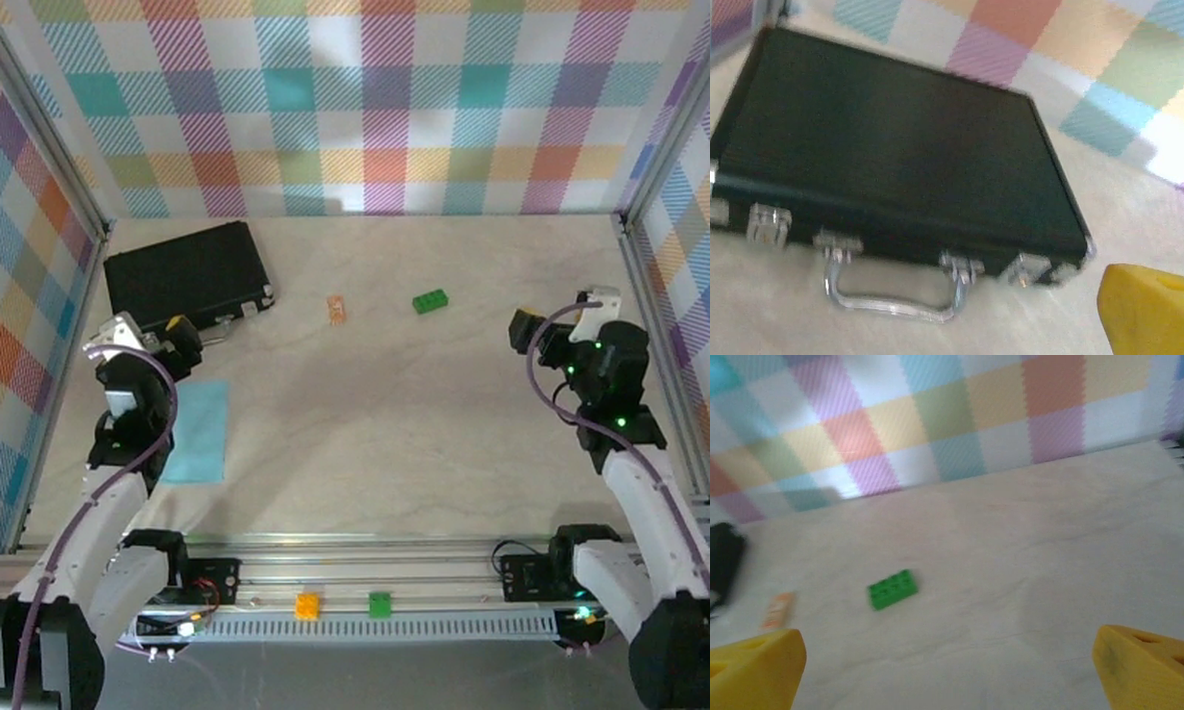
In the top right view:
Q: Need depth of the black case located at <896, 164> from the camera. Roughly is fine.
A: Roughly 31 cm.
